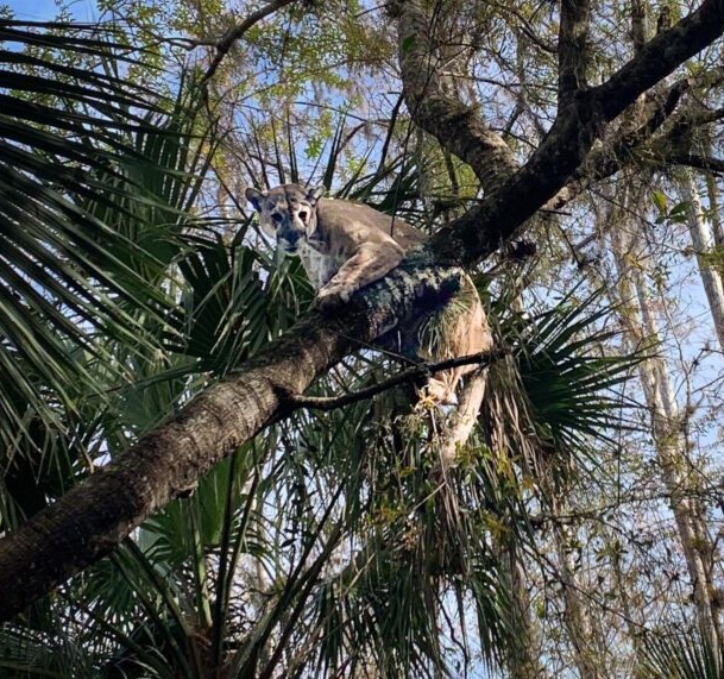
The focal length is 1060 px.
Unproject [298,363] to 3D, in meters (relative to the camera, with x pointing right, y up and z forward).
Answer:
(-0.20, -0.08, 3.47)

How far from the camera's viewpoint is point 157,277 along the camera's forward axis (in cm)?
433

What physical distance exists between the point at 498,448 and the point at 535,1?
2.24 metres

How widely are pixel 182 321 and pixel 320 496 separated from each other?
100 centimetres

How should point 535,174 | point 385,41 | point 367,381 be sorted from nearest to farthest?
point 535,174
point 367,381
point 385,41

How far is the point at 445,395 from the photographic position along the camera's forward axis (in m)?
4.17

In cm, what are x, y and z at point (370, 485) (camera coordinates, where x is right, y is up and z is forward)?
(4, -58, 427)

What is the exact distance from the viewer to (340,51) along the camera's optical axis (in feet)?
22.7

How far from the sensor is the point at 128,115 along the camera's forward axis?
10.3 feet

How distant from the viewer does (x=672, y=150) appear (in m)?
4.66

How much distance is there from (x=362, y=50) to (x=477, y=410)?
321 cm

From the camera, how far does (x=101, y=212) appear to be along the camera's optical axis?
4.68 metres

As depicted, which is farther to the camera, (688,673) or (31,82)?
(688,673)

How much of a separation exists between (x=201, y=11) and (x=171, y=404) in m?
3.40

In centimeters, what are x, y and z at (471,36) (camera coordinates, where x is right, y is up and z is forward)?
(49, 135, 467)

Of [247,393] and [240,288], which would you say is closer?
[247,393]

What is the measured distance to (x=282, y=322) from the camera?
16.0ft

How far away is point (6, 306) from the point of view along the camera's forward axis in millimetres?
3015

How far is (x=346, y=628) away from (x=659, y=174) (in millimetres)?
2502

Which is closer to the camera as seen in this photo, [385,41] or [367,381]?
[367,381]

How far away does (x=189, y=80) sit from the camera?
6360 millimetres

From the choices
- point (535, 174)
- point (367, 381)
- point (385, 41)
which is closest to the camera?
point (535, 174)

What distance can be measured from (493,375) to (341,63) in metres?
2.68
